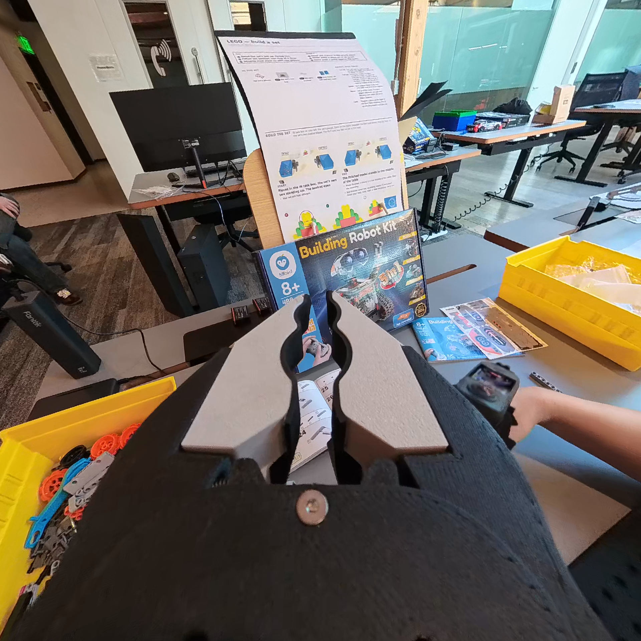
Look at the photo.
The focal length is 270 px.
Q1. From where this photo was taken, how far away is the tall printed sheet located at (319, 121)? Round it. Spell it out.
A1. forty-seven centimetres

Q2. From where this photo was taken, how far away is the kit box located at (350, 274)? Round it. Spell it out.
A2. forty-nine centimetres

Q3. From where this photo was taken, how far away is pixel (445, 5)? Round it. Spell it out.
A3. three hundred fifty-seven centimetres

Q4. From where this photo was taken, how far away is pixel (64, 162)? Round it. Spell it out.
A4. four hundred ninety-three centimetres

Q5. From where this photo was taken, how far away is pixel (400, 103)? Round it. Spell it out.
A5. two hundred seventy centimetres

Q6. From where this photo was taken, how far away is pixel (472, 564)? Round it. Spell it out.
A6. four centimetres

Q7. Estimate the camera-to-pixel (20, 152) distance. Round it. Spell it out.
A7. four hundred sixty-two centimetres

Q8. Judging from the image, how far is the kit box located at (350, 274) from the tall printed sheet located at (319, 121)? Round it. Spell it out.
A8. twenty-seven centimetres

